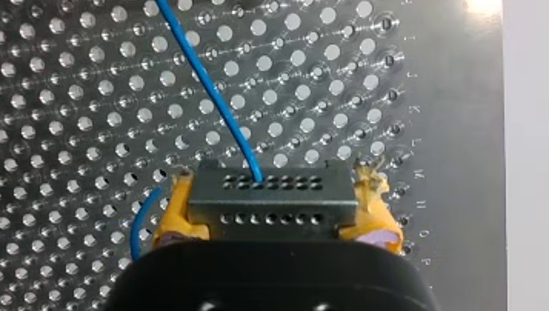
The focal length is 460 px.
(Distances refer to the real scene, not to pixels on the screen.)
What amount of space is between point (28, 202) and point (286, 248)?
0.29 metres

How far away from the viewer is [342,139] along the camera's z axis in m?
0.28

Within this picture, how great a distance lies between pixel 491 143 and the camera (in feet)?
0.91

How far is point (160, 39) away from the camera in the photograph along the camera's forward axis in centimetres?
27.8

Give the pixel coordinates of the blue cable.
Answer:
(208, 91)

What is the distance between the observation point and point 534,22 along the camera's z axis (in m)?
0.26

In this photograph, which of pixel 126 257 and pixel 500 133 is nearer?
pixel 500 133

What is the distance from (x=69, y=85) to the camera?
0.29 metres

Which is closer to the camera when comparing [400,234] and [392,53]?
[400,234]

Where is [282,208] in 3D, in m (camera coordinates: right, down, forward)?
(0.002, 0.014, 0.118)

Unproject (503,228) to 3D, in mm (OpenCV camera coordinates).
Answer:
(144, 46, 290)

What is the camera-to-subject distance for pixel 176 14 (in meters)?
0.27

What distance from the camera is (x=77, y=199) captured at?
31.3cm

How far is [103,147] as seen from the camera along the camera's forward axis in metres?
0.30

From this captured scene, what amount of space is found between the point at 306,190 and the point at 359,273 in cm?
4.3

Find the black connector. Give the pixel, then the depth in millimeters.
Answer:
(269,199), 119 millimeters

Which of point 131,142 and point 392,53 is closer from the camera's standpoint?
point 392,53

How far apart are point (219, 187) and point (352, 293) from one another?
5.7cm

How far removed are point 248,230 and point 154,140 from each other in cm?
19.3
